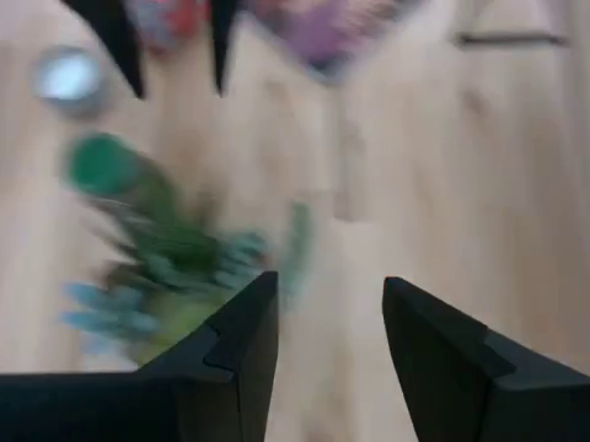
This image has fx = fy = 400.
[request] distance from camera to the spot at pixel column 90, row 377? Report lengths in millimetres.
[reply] Maybe 35 mm.
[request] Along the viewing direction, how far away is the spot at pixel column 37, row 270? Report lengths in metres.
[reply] I'd estimate 0.346 m.
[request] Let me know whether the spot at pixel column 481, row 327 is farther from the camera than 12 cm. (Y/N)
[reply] N
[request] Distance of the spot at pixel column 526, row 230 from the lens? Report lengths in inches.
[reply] 13.5 in, roughly.
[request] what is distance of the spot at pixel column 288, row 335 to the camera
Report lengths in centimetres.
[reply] Looks like 32.7 cm.
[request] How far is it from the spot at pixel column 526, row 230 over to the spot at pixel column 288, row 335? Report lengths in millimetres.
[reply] About 225 mm, straight-line.
